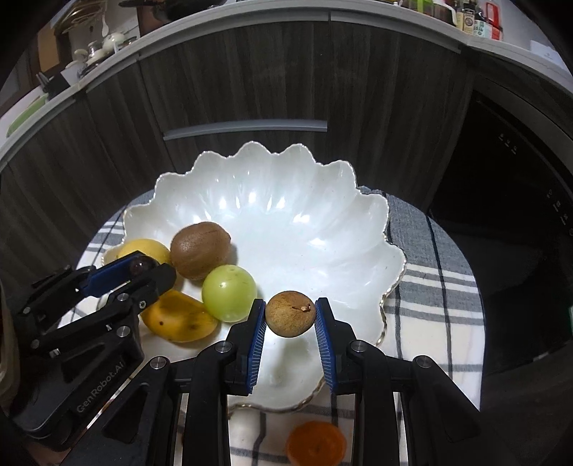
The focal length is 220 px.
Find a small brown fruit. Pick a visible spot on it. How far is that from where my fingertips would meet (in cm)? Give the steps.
Where the fingertips would meet: pixel (291, 307), depth ≈ 12.9 cm
Small brown fruit: pixel (291, 314), depth ≈ 10.7 cm
Forward = object depth - fingertip depth = 10.7 - 12.9 = -2.2 cm
Right of the fingertips ≈ 0.0 cm
Down from the fingertips ≈ -0.3 cm
Straight-line distance = √(forward² + right² + down²) = √((-2.2)² + 0.0² + (-0.3)²) = 2.2 cm
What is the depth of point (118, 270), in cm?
12.2
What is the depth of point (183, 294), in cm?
18.4
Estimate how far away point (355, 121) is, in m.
0.549
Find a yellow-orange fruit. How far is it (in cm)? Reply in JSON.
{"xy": [180, 321], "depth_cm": 15.9}
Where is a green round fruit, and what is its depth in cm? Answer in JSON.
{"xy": [229, 292], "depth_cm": 16.6}
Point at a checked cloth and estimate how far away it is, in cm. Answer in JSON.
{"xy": [444, 286], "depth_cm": 20.6}
